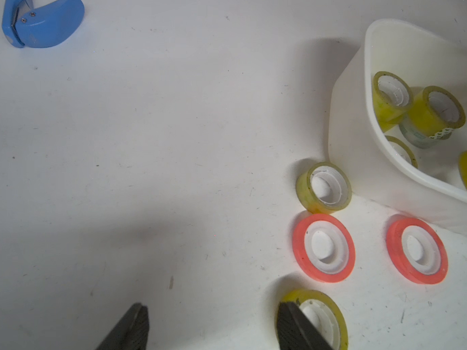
- Suppose the yellow tape roll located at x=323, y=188 is to be moved into the blue cutter's column of the photo. Is the needed shift toward the left?
- Yes
- Suppose the picture is mirrored top-to-bottom. Is the blue cutter then to the right or left of the yellow tape roll?
- Left
